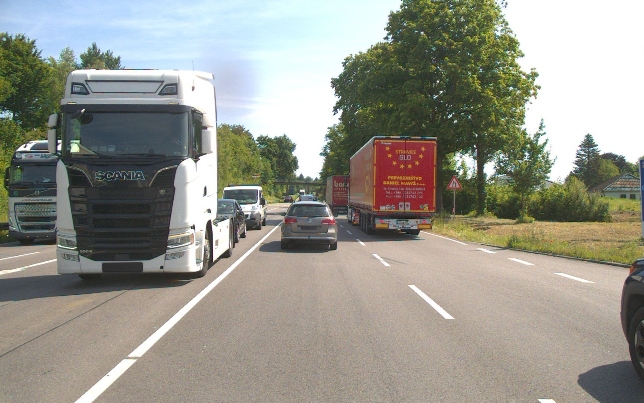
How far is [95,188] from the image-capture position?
9473 mm

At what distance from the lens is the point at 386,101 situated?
38760 mm

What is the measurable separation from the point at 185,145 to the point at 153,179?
4.52 feet

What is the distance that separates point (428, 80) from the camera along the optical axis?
38.5 meters

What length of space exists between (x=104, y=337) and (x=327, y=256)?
31.7 ft

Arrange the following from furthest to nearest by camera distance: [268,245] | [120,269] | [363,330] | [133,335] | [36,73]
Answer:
[36,73] > [268,245] > [120,269] > [363,330] > [133,335]

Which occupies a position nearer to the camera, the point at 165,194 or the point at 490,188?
the point at 165,194

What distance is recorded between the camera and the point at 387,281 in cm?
1073

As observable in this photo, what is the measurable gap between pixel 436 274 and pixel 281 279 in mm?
3506

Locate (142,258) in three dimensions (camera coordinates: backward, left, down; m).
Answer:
(-9.61, 3.11, 0.94)

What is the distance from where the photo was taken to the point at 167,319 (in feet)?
23.2

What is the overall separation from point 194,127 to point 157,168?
1029 mm

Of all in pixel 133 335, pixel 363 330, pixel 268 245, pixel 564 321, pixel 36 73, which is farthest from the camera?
pixel 36 73

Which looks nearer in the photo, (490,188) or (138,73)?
(138,73)

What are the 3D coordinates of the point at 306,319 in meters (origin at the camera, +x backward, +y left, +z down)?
(-7.14, 0.20, 1.45)

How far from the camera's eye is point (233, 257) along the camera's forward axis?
48.2 ft

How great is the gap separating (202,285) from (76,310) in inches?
94.1

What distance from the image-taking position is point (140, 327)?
21.8ft

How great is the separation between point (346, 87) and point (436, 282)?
54183 mm

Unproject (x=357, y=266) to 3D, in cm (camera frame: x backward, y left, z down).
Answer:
(-1304, -85, 147)

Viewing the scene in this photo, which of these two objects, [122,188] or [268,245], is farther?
[268,245]

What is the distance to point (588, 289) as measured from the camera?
10.1 metres

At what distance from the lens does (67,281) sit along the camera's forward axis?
10560 millimetres
